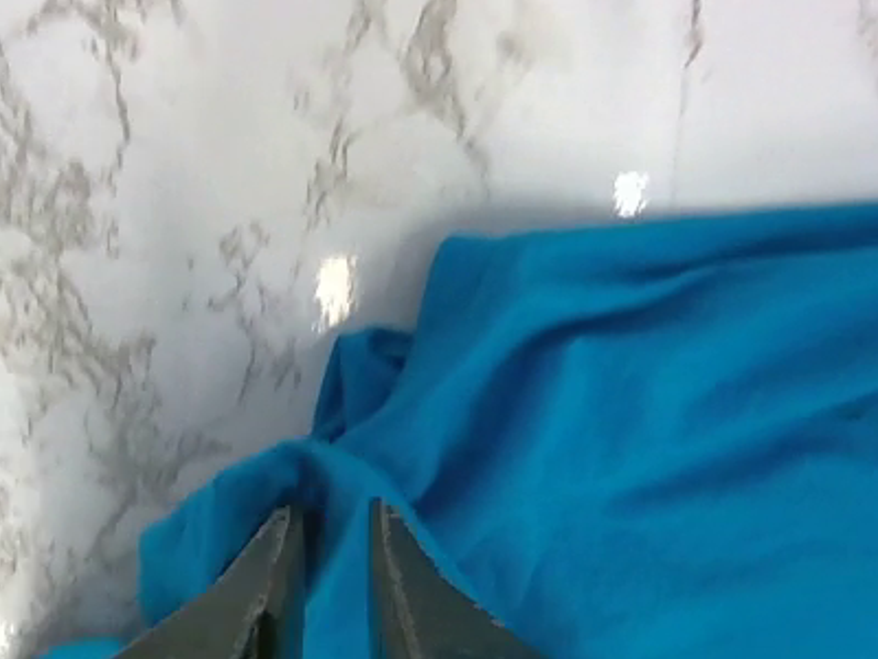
approach-axis distance from the fingertips to the blue cloth at [716, 451]	7.6 centimetres
required lateral move for the blue cloth at [716, 451]	right
